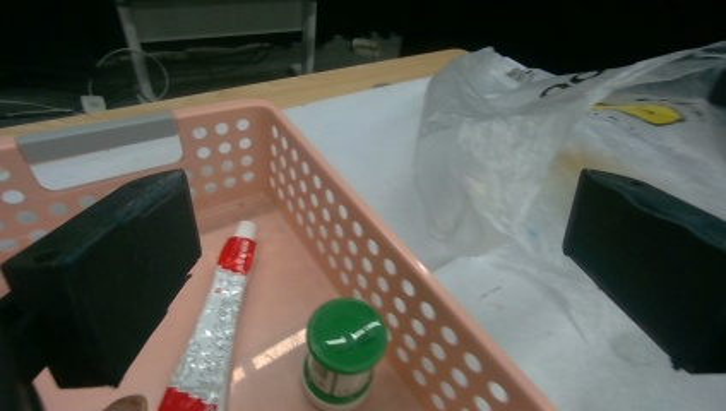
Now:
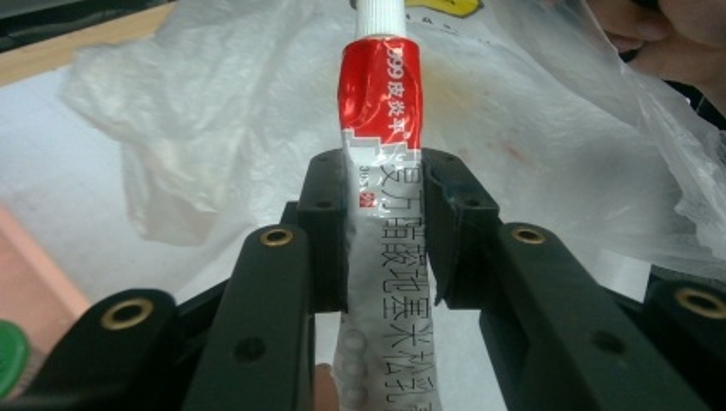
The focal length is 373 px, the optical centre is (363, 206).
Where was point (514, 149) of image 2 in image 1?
hidden
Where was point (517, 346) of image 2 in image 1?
on the gripper
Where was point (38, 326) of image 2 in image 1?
hidden
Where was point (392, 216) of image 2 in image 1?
out of view
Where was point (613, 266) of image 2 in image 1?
out of view
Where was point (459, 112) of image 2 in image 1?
hidden
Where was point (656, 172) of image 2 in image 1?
out of view
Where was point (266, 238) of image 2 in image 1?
on the gripper
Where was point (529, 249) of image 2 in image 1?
on the gripper
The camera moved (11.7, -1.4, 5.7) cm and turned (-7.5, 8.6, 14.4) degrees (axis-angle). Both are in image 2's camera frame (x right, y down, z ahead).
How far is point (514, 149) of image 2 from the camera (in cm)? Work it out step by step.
In image 1: hidden, so can't triangulate
Depth by eye ≈ 31.7 cm
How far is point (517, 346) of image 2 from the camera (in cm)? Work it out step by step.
In image 1: it moves with the camera, so can't triangulate
Depth by eye ≈ 6.8 cm
